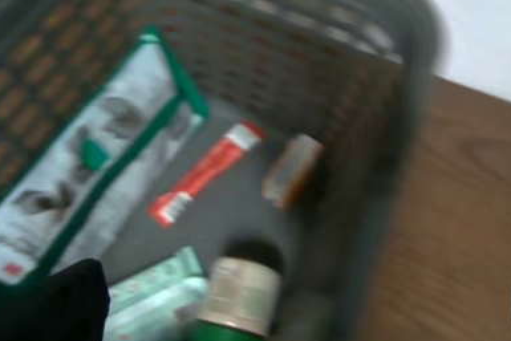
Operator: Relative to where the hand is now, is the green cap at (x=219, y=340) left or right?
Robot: Left, no doubt.
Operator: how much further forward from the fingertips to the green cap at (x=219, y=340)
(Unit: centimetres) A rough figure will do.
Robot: 18 cm forward.
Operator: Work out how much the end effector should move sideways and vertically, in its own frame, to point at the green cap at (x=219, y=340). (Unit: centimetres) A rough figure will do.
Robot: Move 7 cm left and 25 cm down.
